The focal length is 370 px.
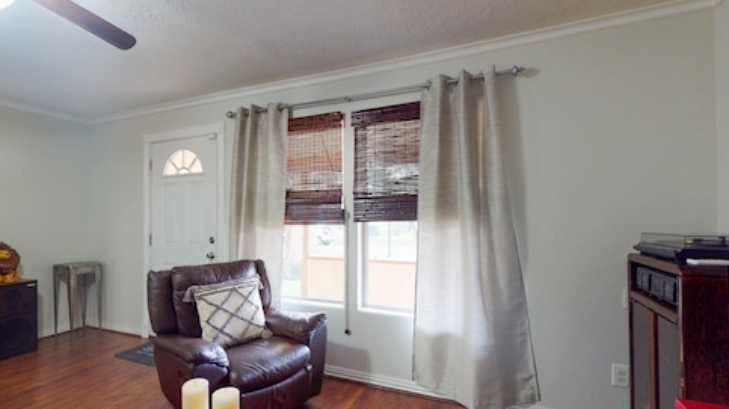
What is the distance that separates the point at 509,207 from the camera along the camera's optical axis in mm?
2377

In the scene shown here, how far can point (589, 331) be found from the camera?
7.51 feet

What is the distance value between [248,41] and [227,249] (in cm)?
181

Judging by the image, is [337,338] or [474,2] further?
[337,338]

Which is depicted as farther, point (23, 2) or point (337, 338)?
point (337, 338)

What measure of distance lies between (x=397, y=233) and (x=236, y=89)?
75.2 inches

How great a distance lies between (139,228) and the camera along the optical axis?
12.0 ft

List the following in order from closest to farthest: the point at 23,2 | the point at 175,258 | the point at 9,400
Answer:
1. the point at 23,2
2. the point at 9,400
3. the point at 175,258

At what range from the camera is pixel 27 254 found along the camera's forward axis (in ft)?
11.0

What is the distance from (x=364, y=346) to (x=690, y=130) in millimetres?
2350

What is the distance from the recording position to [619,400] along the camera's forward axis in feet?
7.31

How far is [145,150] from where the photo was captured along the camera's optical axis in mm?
3626

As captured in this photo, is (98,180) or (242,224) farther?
(98,180)

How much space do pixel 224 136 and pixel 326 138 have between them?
107 centimetres

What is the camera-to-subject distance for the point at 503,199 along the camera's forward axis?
2368mm

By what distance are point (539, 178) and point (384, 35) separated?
1.32 meters

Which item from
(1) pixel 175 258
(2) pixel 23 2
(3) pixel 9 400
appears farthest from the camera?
(1) pixel 175 258

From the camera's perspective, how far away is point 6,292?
9.63ft

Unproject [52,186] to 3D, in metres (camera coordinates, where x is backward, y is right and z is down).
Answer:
(-3.57, -3.29, -0.19)

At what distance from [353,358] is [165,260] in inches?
85.4

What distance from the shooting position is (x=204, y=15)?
2.02 metres

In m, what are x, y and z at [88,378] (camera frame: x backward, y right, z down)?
(-2.61, -2.13, 1.34)

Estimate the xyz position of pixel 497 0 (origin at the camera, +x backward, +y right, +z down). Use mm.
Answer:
(-2066, 687, -1078)
